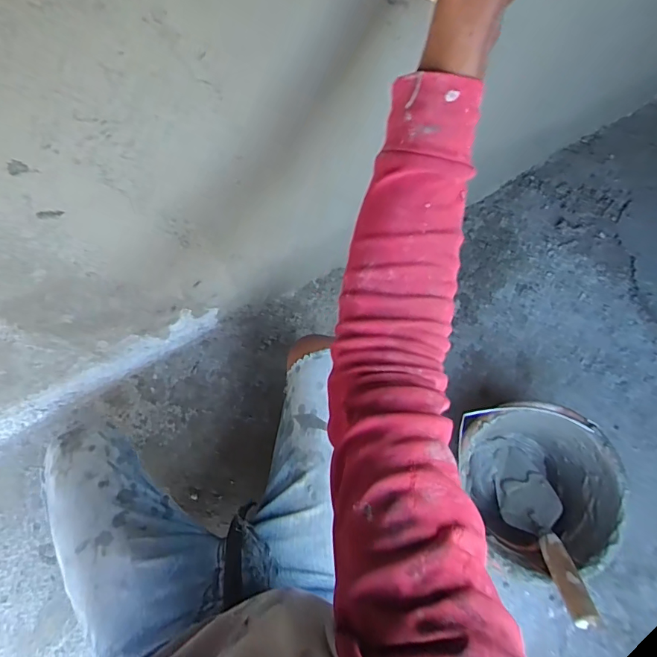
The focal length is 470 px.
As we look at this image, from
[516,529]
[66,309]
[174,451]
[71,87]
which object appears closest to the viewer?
[71,87]

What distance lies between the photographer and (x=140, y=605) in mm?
564

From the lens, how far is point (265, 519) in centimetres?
60.2

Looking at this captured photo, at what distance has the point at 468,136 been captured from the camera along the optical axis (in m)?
0.301

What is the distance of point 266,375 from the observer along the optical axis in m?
0.877

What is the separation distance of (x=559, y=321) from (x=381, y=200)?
2.349ft

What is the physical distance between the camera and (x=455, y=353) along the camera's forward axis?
2.954 ft

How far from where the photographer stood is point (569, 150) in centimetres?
95.3

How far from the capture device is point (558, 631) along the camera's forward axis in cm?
78.3

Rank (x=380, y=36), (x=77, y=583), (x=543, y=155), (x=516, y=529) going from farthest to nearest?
1. (x=543, y=155)
2. (x=516, y=529)
3. (x=77, y=583)
4. (x=380, y=36)

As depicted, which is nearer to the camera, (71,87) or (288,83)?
(71,87)

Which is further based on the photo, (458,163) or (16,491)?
(16,491)

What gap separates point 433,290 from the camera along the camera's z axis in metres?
0.320

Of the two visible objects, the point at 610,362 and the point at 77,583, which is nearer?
the point at 77,583

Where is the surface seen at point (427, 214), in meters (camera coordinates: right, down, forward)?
(0.064, -0.074, 0.306)

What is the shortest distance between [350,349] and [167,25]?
0.775 ft

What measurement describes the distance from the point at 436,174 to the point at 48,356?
54.0 centimetres

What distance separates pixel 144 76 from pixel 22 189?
126 mm

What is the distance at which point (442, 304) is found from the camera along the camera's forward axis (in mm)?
325

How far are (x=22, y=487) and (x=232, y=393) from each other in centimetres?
39.1

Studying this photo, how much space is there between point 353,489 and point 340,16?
12.95 inches

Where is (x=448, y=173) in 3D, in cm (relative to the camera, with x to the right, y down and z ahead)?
(7.7, -9.9, 30.2)

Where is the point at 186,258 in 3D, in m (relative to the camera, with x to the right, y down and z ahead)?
(-0.168, -0.082, 0.556)
